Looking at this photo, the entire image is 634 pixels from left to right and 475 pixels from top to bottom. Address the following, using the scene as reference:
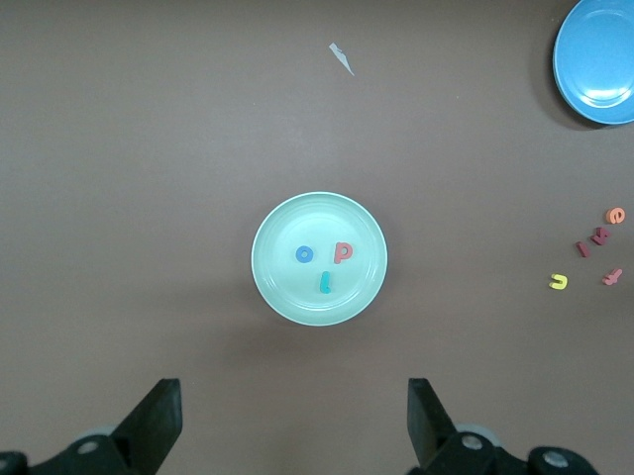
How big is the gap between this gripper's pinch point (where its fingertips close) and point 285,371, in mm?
459

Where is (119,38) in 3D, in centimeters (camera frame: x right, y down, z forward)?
(-27.8, -28.2, 52.6)

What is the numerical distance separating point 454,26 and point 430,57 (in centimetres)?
5.8

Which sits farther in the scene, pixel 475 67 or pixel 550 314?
pixel 550 314

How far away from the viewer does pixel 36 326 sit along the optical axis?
0.561 metres

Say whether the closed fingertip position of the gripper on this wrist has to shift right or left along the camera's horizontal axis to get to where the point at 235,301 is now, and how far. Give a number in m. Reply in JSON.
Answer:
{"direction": "left", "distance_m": 0.118}

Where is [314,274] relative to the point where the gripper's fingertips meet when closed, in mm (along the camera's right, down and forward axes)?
(2, -13, 417)

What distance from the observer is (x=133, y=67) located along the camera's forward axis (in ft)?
1.745

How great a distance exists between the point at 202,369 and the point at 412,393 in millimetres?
515

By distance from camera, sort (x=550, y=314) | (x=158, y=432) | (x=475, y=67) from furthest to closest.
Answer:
(x=550, y=314), (x=475, y=67), (x=158, y=432)

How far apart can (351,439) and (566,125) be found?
0.604 metres

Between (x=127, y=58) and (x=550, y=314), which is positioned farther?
(x=550, y=314)

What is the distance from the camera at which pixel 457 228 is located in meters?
0.596

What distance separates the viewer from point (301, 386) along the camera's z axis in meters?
0.604

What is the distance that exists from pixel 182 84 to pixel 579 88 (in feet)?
1.934

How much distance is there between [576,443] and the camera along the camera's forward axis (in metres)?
0.656

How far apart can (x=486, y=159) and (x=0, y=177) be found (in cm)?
70.8

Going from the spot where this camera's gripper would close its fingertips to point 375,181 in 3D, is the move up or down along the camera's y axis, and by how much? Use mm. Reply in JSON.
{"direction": "up", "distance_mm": 153}

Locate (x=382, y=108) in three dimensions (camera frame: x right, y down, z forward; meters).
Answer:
(0.093, -0.198, 0.566)

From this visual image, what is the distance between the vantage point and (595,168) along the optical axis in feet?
1.981

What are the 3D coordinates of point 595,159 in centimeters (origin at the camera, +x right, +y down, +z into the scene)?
(43.6, -13.0, 60.2)

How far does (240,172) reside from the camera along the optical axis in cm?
56.0

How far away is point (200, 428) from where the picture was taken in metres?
0.598

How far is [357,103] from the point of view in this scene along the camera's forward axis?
1.846 ft

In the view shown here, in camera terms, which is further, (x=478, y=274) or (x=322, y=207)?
(x=478, y=274)

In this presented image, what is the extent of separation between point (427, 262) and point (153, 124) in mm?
455

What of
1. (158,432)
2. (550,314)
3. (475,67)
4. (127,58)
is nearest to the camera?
(158,432)
